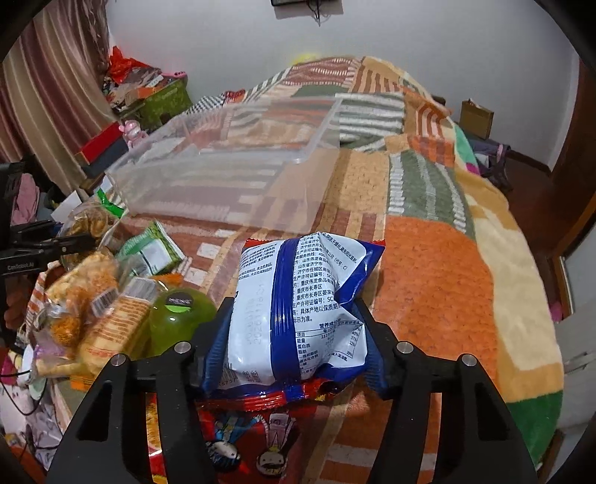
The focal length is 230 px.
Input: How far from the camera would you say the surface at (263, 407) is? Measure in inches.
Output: Looks like 3.4 inches.
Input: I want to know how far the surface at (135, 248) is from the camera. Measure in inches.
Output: Roughly 6.8 inches.
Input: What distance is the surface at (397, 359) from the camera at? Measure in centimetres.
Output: I'd say 6.9 centimetres.
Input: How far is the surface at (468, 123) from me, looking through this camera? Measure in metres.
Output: 0.898 metres or so.
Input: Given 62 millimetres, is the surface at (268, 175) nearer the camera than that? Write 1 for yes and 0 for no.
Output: 0
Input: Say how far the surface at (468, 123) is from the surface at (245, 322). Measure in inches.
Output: Straight line: 60.1 inches.
